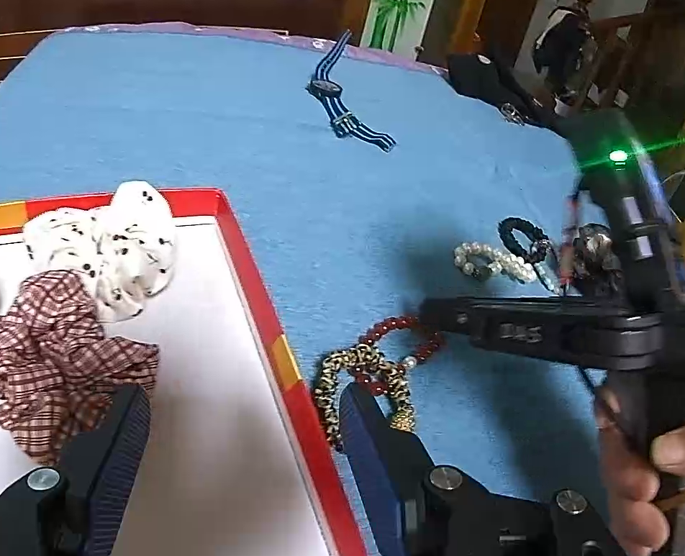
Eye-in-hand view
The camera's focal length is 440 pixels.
Seen from the camera, the red-rimmed tray seen at x=259, y=294 lies at a depth of 228 mm.
The z-distance from the camera to the striped watch seen at x=325, y=88 is 493 mm.
The depth of the surface at x=193, y=112 is 397 mm.
